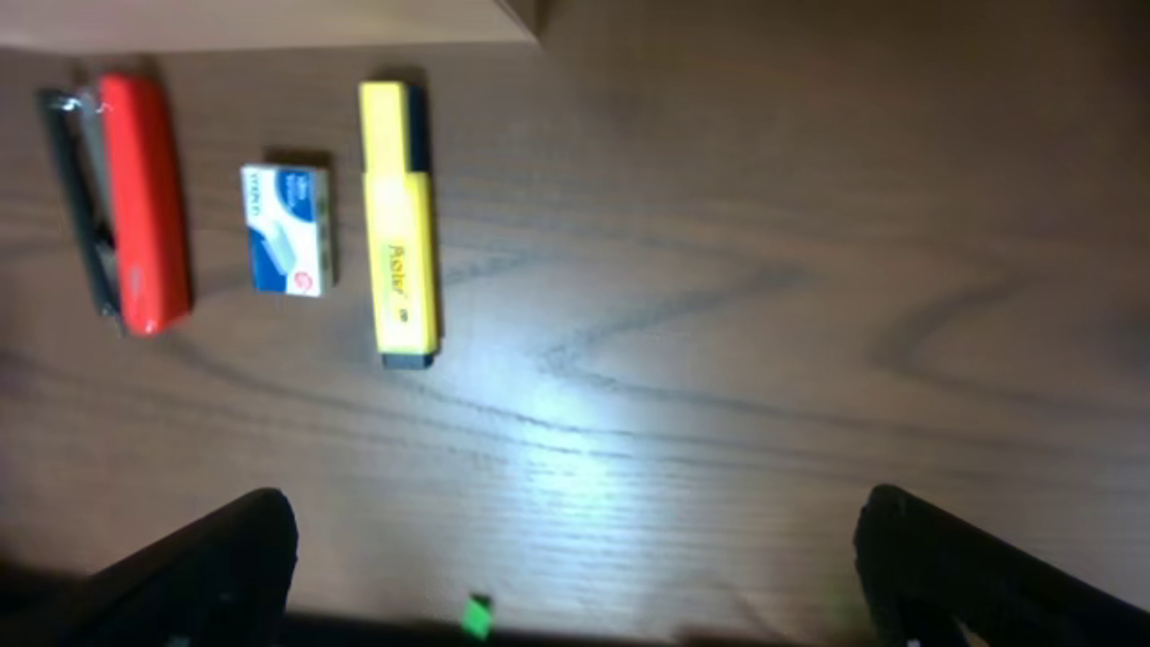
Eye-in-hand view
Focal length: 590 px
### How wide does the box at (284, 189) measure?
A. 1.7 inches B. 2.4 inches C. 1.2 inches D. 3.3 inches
C

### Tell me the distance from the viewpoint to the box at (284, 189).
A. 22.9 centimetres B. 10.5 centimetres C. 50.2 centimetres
A

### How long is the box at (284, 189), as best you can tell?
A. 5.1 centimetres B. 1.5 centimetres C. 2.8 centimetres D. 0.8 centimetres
A

